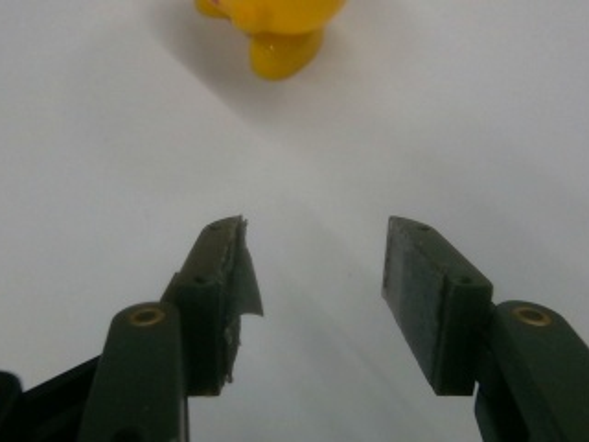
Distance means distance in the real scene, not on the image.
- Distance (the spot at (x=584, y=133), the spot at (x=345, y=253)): 0.127 metres
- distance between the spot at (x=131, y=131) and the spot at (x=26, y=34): 0.106 metres
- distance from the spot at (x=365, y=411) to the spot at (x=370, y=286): 0.045 metres
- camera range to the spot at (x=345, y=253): 0.165 metres
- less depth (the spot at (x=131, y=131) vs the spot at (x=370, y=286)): the spot at (x=370, y=286)
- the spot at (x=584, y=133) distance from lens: 0.188 metres
